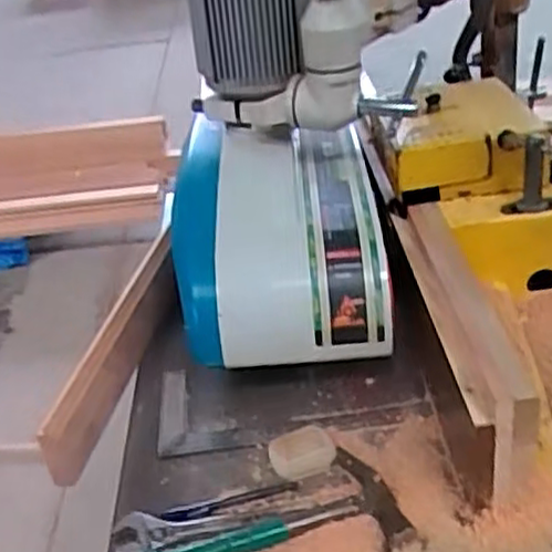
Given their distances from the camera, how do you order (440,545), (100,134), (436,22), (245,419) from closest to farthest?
(440,545)
(245,419)
(436,22)
(100,134)

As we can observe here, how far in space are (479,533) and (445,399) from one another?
0.172m

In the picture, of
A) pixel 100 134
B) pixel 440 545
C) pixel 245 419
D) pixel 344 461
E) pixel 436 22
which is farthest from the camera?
pixel 100 134

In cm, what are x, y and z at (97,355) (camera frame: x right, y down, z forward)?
(-20.5, 9.1, 89.7)

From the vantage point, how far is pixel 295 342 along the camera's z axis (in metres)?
0.854

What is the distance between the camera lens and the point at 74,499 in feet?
6.061

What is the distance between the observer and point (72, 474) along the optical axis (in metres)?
0.836

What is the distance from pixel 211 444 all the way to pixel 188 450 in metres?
0.026

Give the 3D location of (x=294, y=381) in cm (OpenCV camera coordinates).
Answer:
(2.2, 12.4, 92.1)

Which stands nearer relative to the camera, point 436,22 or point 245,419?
point 245,419

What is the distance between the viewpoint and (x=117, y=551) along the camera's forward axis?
0.731m

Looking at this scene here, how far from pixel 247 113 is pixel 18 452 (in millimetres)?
1485

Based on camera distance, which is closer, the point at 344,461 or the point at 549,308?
the point at 344,461

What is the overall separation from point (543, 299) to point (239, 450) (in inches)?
16.61

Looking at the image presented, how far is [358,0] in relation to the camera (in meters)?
0.910

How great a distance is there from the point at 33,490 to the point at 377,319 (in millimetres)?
1431

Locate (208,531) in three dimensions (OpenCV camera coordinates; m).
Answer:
(-0.063, 0.240, 0.735)

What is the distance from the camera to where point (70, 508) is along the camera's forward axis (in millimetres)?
1847

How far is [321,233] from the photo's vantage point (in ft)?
2.884

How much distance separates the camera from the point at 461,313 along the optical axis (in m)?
0.819

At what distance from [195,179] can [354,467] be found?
448mm

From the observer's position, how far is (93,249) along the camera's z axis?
2811 millimetres

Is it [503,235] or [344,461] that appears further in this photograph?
[503,235]
